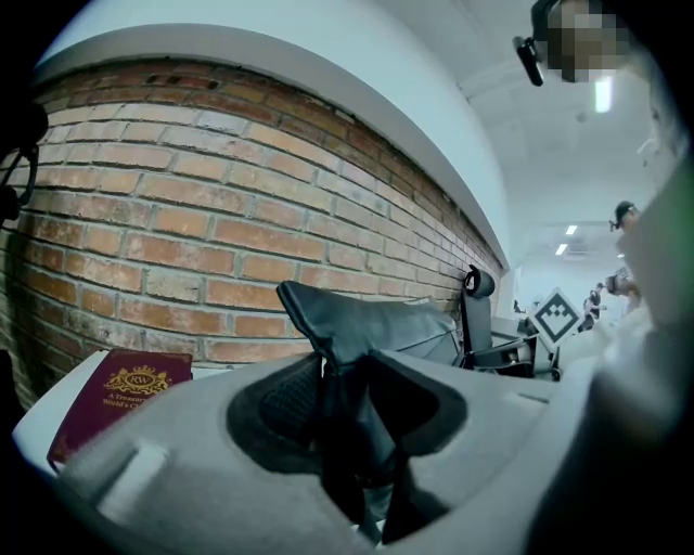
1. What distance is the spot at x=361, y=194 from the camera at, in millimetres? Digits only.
426
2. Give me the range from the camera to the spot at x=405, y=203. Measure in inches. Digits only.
20.8
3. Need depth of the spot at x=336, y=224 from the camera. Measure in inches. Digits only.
15.4
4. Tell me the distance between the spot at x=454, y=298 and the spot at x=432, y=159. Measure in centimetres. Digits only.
70.4
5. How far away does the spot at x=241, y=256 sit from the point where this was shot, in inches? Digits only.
11.1
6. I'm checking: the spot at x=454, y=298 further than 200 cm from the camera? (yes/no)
No
